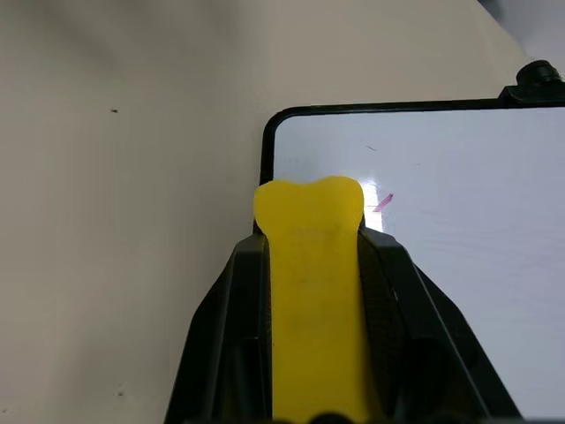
deeper object, the yellow eraser near 311,266 vs point 429,115 = Point 429,115.
point 484,313 distance to camera = 10 cm.
farther of point 230,333 and point 356,312 = Point 356,312.
camera proximity point 395,118 vs point 329,296 = Point 329,296.
point 546,221 distance to camera = 11 cm.
